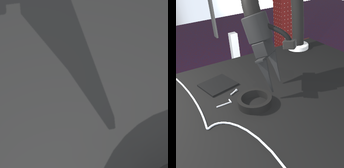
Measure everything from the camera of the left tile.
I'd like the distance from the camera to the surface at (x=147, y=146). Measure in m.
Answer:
approx. 0.147 m
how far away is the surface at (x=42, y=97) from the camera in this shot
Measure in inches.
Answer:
approx. 5.3 in
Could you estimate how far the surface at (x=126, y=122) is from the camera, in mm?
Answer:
approx. 145 mm
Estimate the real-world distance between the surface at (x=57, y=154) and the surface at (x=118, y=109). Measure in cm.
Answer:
approx. 3.7 cm
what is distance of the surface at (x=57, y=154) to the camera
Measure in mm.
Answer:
approx. 137 mm
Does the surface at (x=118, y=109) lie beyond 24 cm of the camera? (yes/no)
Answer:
no
